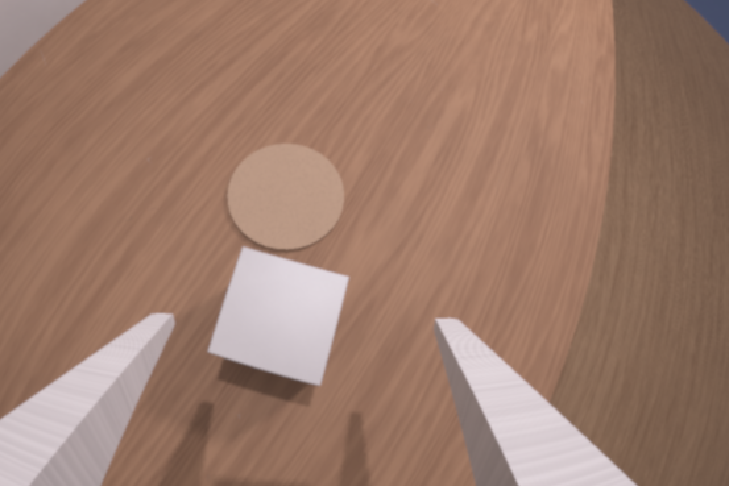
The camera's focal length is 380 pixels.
Input: how to center the jaws on the spot at pixel [199, 335]? left or right, up or down, how much
A. left 79mm, down 87mm B. right 79mm, up 87mm C. left 79mm, up 87mm D. right 79mm, down 87mm
Output: A. left 79mm, down 87mm
Input: I'm aiming for the coaster at [285, 196]: left or right from here?
A. right B. left
Output: B. left
Input: Quick check: fingertips to the block at [280, 316], along the approach axis, how far?
A. 255mm B. 72mm C. 135mm
Output: B. 72mm
Input: how far from the spot at pixel [551, 142] are the gripper tips right now
A. 712mm B. 3157mm C. 338mm D. 1500mm
Output: C. 338mm
